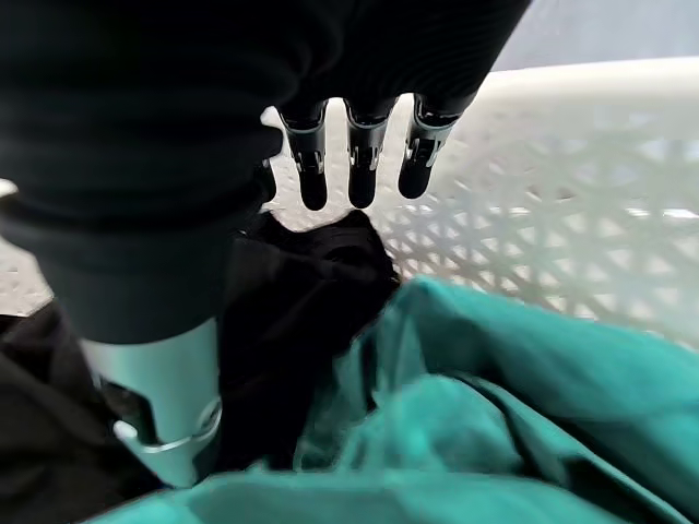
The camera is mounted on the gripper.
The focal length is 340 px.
Depth to the spot at (x=105, y=288), please. Use cm. Answer: 5.5
What's the camera's distance to the spot at (x=677, y=321)? Use cm. Answer: 13.9
Estimate depth: the spot at (x=108, y=294). Use cm. Answer: 5.5
Is the spot at (x=579, y=207) in front of the spot at (x=123, y=302), as seen from the camera? True or false? Answer: False.
